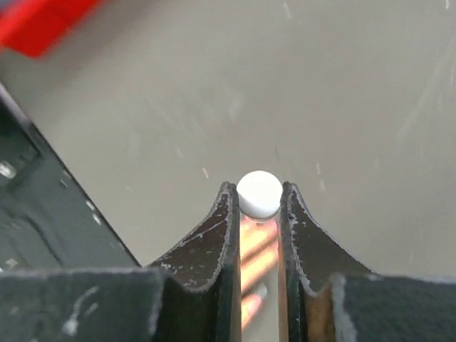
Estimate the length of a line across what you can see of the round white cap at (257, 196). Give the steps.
Physical size: about 1.3 cm
Edge pixels: (239, 196), (280, 196)
Size in pixels = 280 - 239 = 41 px
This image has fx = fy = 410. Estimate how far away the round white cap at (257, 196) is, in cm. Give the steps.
Distance = focal length * physical size / size in pixels = 410 * 1.3 / 41 = 13.0 cm
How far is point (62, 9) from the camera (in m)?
0.427
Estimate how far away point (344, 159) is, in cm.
38.3
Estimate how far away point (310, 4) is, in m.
0.420
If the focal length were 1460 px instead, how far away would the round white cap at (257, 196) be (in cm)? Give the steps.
Distance = focal length * physical size / size in pixels = 1460 * 1.3 / 41 = 46.3 cm
